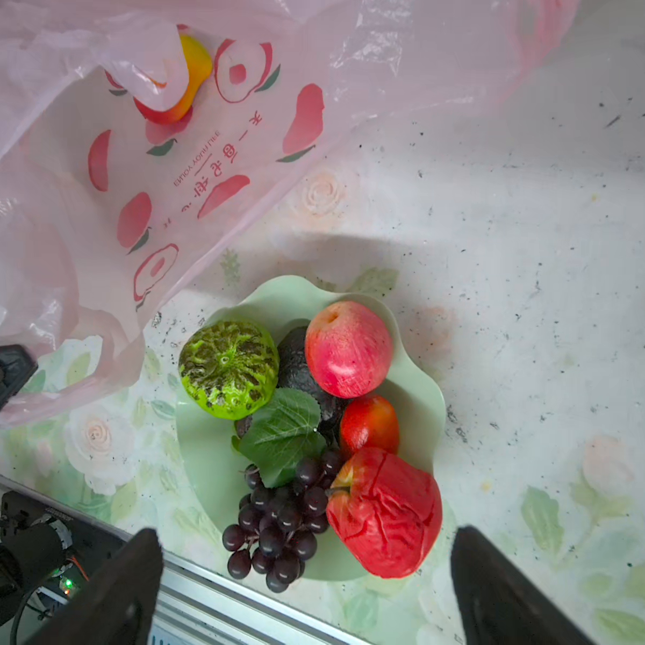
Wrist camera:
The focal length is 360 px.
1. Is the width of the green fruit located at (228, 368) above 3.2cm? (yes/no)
Yes
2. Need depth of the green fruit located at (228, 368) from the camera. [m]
Approximately 0.258m
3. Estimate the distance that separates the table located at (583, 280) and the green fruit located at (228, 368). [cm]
Approximately 27.4cm
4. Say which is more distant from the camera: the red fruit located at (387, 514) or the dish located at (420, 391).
The dish
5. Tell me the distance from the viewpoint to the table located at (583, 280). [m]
Approximately 0.274m
